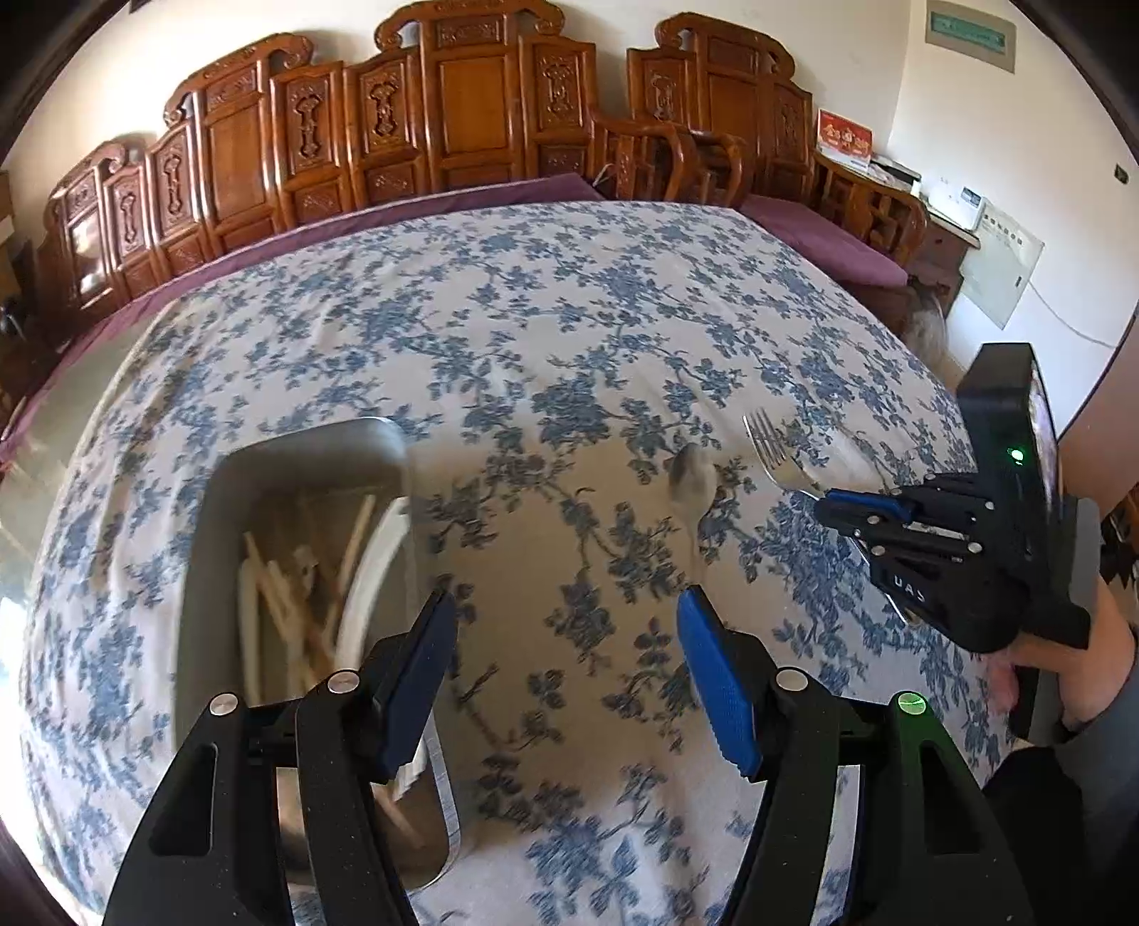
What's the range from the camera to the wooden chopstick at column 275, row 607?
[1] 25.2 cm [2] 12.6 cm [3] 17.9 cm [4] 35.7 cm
[3]
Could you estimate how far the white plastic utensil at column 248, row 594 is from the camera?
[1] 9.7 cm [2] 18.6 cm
[2]
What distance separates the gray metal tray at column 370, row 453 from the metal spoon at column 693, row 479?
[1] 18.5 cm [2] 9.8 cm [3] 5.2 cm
[1]
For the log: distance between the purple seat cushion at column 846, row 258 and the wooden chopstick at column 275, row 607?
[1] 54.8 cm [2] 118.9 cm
[2]
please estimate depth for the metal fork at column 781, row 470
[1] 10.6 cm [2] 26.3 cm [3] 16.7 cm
[2]
